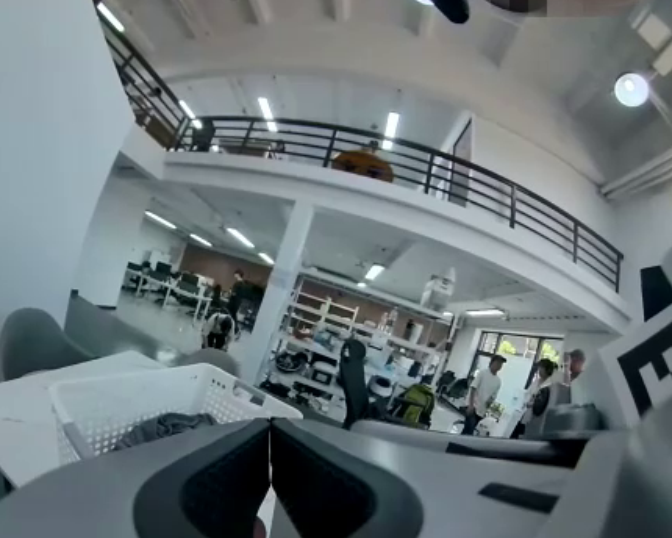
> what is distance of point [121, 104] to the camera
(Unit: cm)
96.7 centimeters
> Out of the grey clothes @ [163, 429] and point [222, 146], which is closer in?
the grey clothes @ [163, 429]
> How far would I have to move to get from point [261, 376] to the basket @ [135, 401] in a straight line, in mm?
2694 millimeters
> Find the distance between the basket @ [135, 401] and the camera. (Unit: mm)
258 millimeters
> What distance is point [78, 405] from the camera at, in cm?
16.2 centimeters
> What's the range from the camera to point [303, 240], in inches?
111.3 inches
